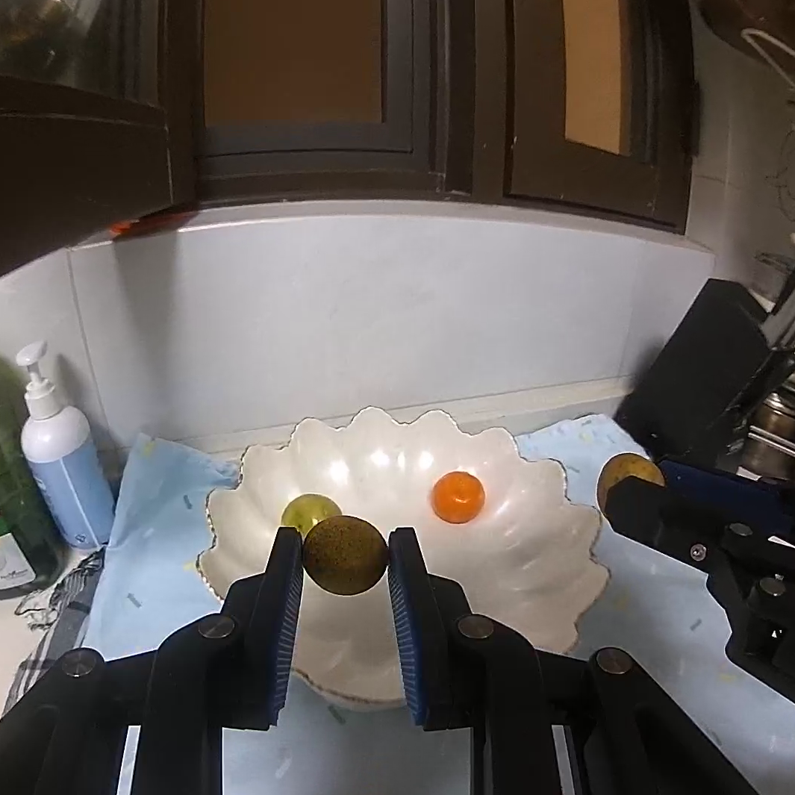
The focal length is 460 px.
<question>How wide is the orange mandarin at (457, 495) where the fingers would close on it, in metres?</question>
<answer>0.047 m</answer>
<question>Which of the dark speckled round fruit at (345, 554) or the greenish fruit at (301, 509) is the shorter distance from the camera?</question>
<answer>the dark speckled round fruit</answer>
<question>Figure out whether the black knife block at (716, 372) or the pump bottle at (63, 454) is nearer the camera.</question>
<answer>the pump bottle</answer>
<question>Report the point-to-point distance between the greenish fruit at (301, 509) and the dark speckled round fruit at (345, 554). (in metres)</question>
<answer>0.229 m</answer>
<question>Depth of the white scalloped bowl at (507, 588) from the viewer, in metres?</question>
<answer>0.315 m</answer>
